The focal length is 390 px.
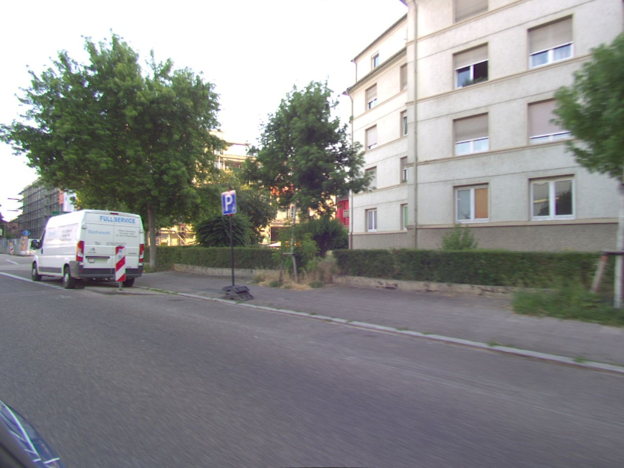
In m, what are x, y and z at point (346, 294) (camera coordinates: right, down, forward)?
(0.98, 1.68, 11.08)

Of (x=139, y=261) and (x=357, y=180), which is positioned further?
(x=139, y=261)

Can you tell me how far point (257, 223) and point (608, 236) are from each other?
2996 centimetres

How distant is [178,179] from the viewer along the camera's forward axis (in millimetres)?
18948

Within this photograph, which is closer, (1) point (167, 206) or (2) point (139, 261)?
(2) point (139, 261)

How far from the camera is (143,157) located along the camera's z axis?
18627 mm

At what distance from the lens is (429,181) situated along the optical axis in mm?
18309

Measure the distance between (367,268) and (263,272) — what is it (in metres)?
3.77

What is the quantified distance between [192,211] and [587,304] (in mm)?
17989

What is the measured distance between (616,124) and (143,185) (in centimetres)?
1831

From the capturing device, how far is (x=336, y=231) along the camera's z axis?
1702cm

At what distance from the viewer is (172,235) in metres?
51.5

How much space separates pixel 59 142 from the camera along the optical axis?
1680 cm

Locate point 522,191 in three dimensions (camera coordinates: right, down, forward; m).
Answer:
(8.61, -1.68, 15.51)

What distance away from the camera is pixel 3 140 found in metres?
16.2

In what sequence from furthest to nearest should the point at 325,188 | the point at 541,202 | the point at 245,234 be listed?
1. the point at 245,234
2. the point at 541,202
3. the point at 325,188

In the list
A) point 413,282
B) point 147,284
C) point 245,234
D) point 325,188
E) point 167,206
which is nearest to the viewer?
point 413,282

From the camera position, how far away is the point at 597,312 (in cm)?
694

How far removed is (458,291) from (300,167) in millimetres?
5721

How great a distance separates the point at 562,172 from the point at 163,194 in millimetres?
17566

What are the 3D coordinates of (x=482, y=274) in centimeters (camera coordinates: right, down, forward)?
(439, 101, 981)

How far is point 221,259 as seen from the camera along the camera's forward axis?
1775cm
